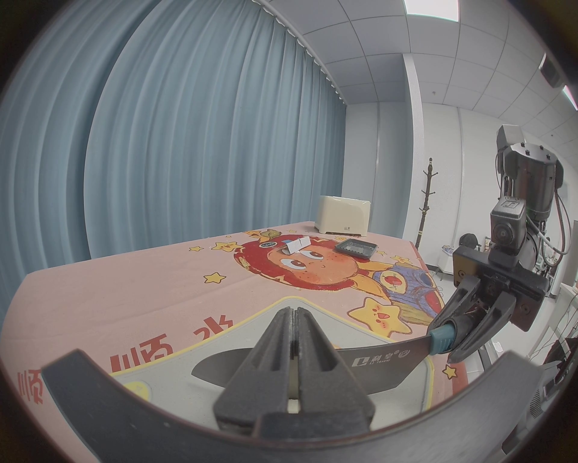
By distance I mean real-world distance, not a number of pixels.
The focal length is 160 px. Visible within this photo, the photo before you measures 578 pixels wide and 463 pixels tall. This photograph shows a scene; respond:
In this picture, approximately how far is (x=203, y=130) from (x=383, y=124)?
283.8 cm

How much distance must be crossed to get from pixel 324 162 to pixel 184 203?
6.123 feet

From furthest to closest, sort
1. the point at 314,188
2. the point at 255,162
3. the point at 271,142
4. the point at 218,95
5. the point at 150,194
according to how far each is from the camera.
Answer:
the point at 314,188 > the point at 271,142 > the point at 255,162 > the point at 218,95 > the point at 150,194

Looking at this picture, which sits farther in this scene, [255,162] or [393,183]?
[393,183]

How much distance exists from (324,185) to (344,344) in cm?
226.4

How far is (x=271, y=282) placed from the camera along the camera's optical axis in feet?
0.84

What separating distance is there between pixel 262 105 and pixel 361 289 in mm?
1398

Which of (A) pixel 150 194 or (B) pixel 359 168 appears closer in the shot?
(A) pixel 150 194

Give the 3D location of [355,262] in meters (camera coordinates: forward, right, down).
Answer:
(0.370, 0.168, 0.080)

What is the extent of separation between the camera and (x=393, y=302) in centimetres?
20.7

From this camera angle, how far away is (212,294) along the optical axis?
203 millimetres

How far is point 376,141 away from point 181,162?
9.405ft

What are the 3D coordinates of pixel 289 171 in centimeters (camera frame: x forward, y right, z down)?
(150.4, 1.1, -57.8)

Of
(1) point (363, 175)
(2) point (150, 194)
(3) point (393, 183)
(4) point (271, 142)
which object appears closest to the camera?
(2) point (150, 194)

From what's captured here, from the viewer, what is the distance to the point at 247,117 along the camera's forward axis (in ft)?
3.24

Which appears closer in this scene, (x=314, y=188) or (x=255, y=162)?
(x=255, y=162)

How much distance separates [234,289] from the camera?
0.22m

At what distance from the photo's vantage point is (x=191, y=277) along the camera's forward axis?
0.23 meters

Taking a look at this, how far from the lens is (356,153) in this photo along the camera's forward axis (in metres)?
2.52

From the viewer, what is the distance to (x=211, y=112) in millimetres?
766

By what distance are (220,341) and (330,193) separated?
247.2cm

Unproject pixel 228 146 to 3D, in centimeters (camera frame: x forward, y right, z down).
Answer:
(93.1, -39.6, -55.6)

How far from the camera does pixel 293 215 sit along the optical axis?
5.702 feet
